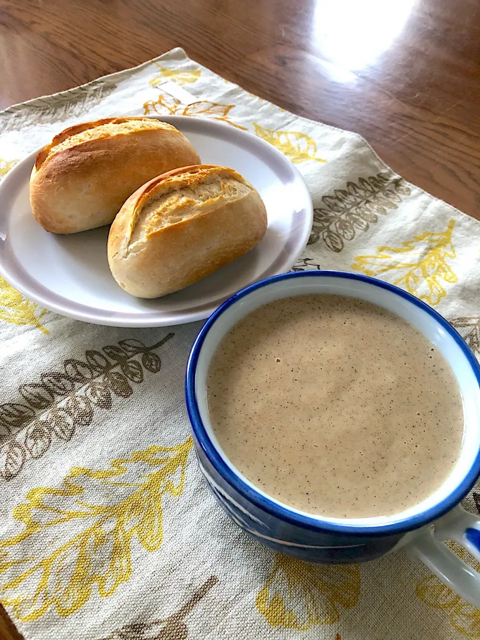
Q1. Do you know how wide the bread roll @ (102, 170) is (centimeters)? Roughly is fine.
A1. ~5cm

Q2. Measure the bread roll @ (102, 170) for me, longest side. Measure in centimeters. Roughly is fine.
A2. ~9cm

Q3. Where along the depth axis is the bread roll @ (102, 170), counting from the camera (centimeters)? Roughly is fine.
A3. ~41cm

